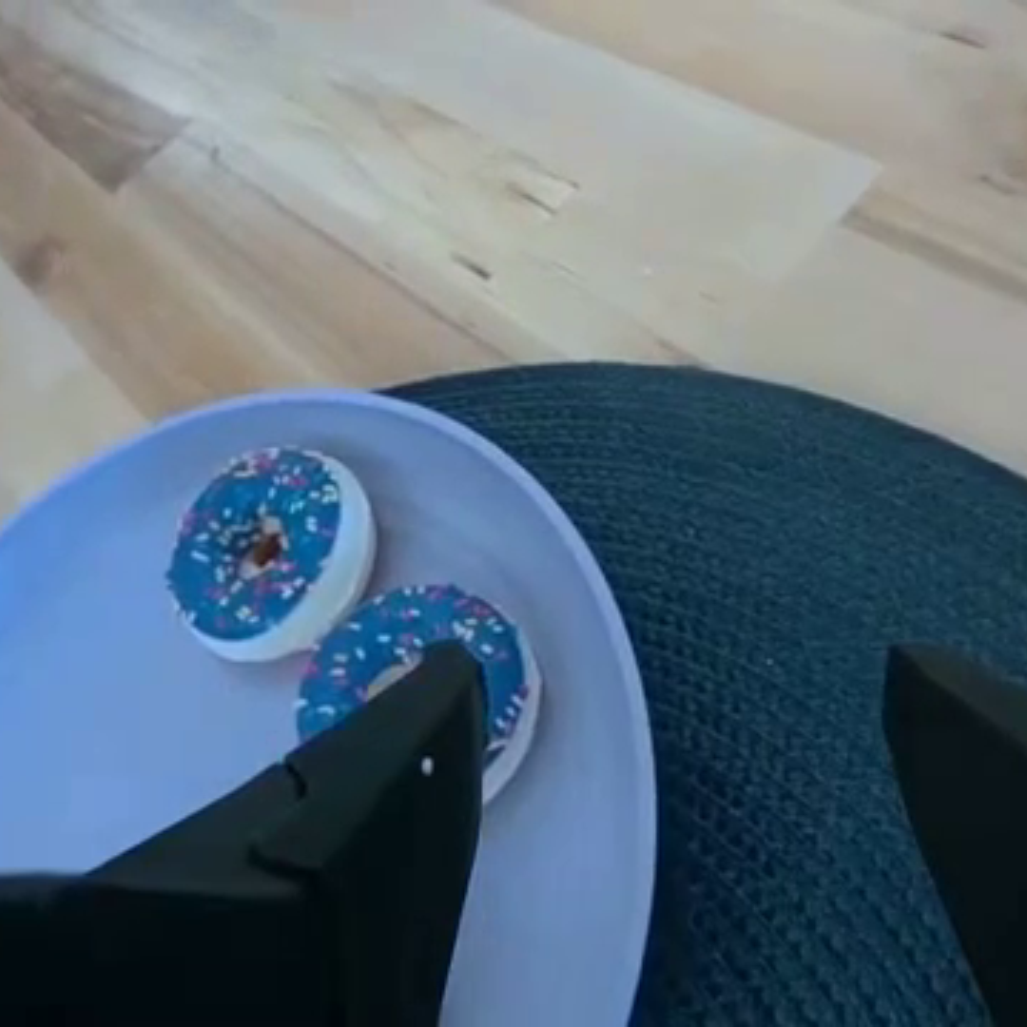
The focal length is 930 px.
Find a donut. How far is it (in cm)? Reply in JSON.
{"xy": [275, 529], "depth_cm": 20.2}
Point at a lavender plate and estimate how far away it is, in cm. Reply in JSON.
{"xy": [55, 726], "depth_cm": 21.8}
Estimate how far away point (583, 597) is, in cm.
17.1
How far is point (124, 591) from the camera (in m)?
0.227
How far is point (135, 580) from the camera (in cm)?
22.7
